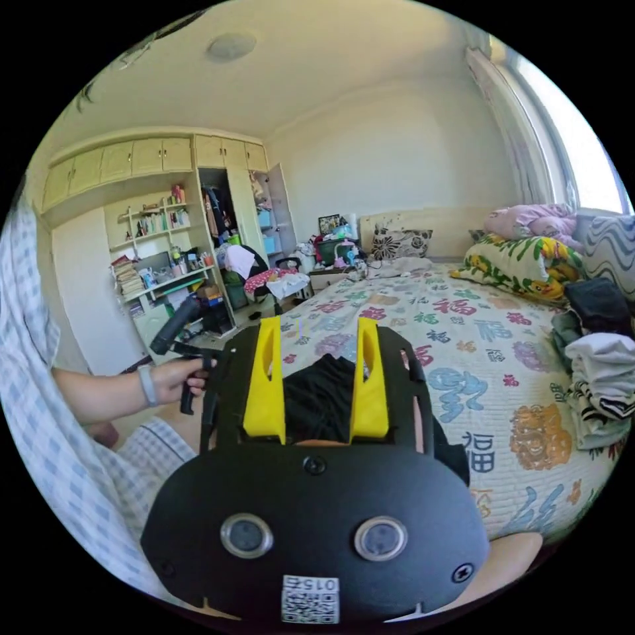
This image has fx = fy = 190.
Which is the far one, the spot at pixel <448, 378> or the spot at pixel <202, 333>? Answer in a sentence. The spot at pixel <202, 333> is the more distant one.
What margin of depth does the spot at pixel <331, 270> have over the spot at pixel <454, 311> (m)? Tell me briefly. Something like 1.47 metres.
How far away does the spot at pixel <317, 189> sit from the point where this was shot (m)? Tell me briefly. 2.39 metres from the camera.
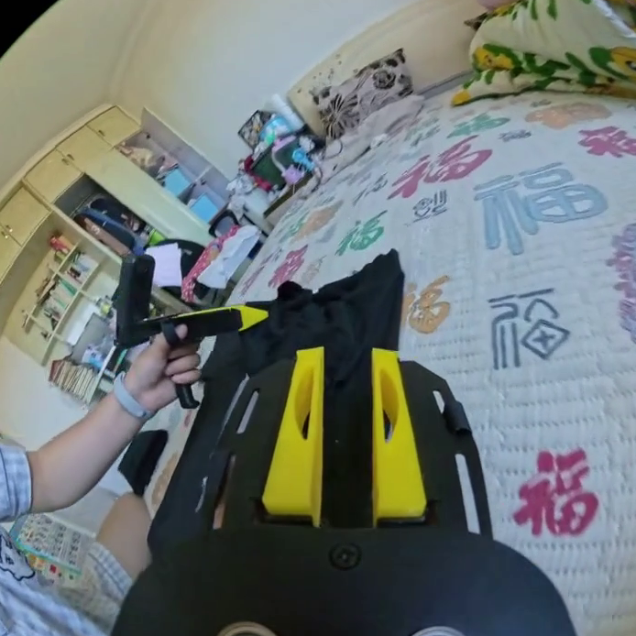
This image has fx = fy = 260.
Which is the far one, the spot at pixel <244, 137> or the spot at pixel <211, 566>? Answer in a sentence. The spot at pixel <244, 137> is the more distant one.
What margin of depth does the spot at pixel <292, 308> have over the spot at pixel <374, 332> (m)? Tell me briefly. Something like 0.17 metres.
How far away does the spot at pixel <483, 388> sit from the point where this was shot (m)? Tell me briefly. 0.15 metres from the camera.
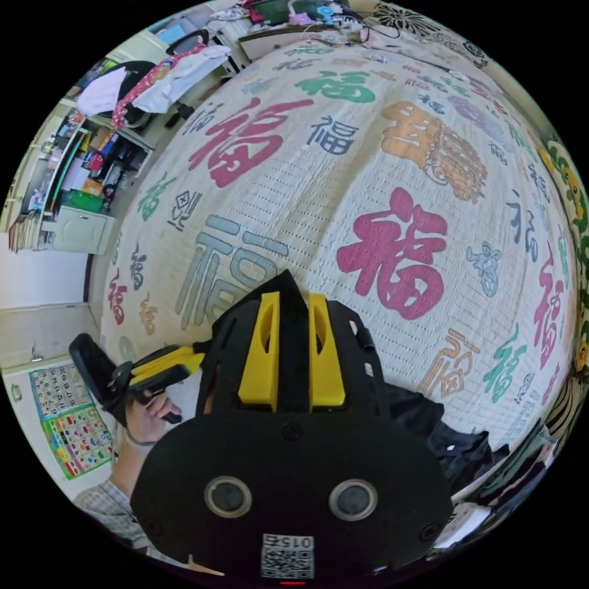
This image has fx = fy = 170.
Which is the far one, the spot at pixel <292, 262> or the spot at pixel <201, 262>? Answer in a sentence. The spot at pixel <201, 262> is the more distant one.
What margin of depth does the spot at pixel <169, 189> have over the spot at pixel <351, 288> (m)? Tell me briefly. Something like 0.06 metres.
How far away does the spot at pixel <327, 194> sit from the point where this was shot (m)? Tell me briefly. 0.19 metres from the camera.
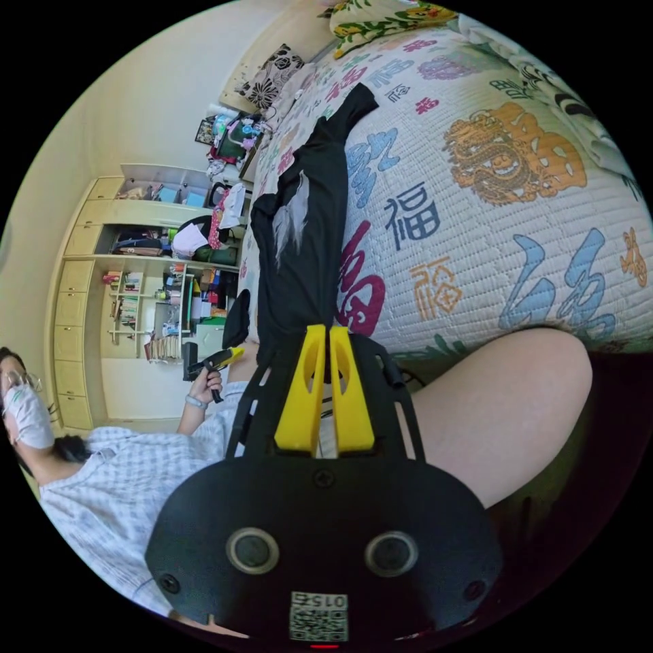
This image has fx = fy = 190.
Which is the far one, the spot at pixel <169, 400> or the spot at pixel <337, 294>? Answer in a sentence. The spot at pixel <169, 400> is the more distant one.
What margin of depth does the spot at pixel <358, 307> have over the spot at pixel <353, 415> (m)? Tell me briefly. Something like 0.25 metres.
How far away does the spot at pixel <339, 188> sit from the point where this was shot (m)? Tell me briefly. 0.32 metres from the camera.
